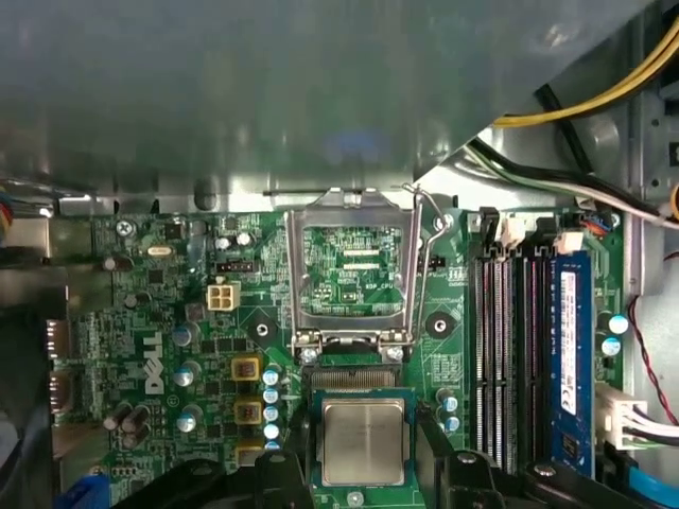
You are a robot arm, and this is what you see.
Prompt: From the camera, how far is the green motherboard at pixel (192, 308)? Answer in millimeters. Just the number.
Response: 170

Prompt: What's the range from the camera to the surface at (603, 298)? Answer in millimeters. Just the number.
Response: 180

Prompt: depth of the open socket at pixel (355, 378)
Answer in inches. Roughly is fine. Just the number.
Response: 7

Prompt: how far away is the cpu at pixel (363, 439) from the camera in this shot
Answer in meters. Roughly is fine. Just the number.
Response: 0.15

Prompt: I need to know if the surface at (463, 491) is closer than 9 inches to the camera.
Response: Yes.

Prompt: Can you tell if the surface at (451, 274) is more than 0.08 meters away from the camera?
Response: Yes.

